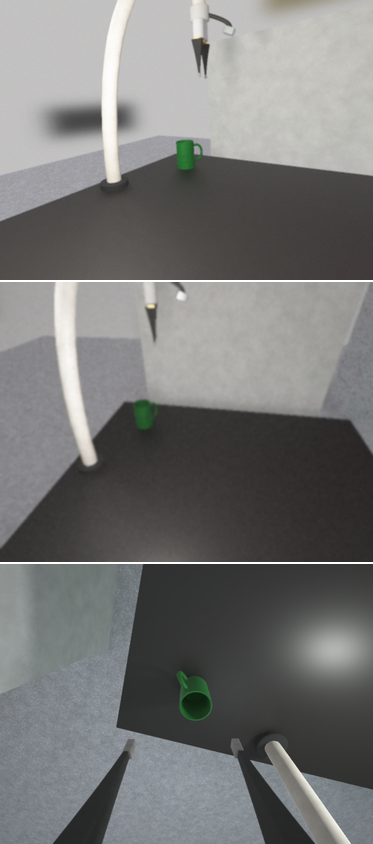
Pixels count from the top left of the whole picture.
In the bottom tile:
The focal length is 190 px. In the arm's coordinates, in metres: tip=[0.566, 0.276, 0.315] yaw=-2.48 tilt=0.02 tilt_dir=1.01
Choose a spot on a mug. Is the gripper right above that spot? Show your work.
Mug: at (194, 701)
Going straight down, the gripper lands at: (185, 658)
Gap right in the image ≈ 0.024 m
Gap up in the image ≈ -0.111 m
Image right, in the arm's axes = (cos(yaw), sin(yaw)) = (cos(-2.48), sin(-2.48)) = (-0.789, -0.614)
Image up, in the arm's axes = (-sin(yaw), cos(yaw)) = (0.614, -0.789)
Move = gap right × image right + gap up × image up = 0.024 × (-0.789, -0.614) + (-0.111) × (0.614, -0.789) = (-0.087, 0.073) m
Target = tip + move = (0.566, 0.276) + (-0.087, 0.073) = (0.479, 0.349) m
Distance to move = √((-0.087)² + 0.073²) = 0.114 m
Lined up (within 0.02 m)? 0.114 ≥ 0.02, so no
